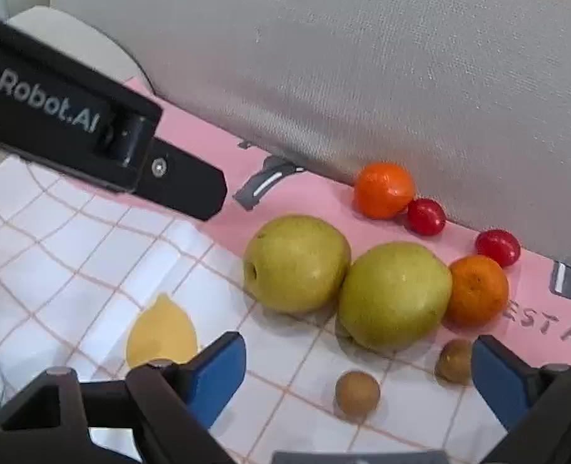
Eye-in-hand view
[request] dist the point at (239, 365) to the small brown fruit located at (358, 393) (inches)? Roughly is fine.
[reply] Around 6 inches, point to point.
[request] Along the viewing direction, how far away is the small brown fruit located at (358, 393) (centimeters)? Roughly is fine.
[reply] About 24 centimeters.
